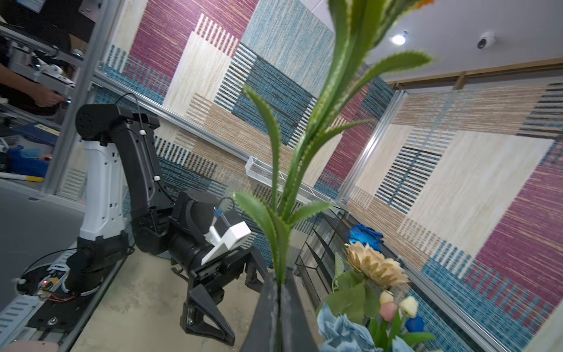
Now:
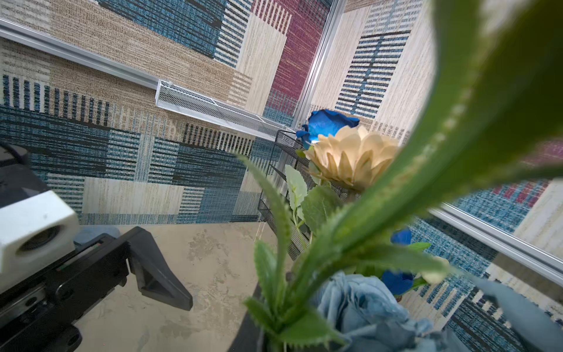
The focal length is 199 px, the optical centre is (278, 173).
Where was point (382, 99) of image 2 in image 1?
[414, 200]
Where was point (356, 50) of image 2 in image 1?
[398, 155]
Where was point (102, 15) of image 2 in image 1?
[230, 118]
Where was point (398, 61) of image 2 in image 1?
[430, 175]
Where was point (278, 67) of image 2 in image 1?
[332, 155]
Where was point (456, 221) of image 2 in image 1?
[469, 329]
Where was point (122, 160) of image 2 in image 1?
hidden
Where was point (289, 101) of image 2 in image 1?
[337, 179]
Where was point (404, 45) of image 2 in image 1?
[435, 164]
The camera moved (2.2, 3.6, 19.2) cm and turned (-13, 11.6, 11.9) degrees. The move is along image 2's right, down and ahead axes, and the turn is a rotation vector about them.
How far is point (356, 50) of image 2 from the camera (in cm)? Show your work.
In image 1: (398, 155)
Lens distortion: small, but non-square pixels can throw off triangulation
Estimated depth ≈ 62.9 cm
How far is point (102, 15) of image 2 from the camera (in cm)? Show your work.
In image 1: (230, 118)
Lens distortion: small, but non-square pixels can throw off triangulation
Estimated depth ≈ 44.4 cm
